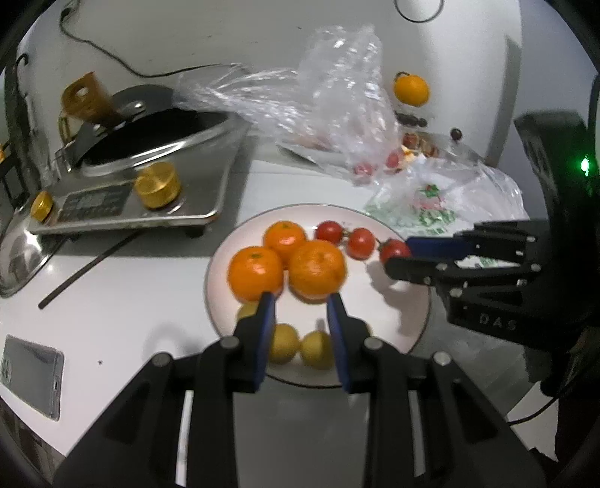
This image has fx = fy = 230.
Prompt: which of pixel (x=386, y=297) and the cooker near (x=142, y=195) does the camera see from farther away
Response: It's pixel (x=386, y=297).

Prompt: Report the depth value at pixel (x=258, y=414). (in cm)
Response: Around 11.9cm.

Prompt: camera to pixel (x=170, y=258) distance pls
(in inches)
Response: That's 8.5in.

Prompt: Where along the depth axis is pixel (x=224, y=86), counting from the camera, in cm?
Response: Roughly 34.1cm.

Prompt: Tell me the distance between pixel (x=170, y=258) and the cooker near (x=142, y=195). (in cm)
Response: Roughly 8.6cm.

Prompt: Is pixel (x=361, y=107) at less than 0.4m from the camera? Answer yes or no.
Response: Yes.

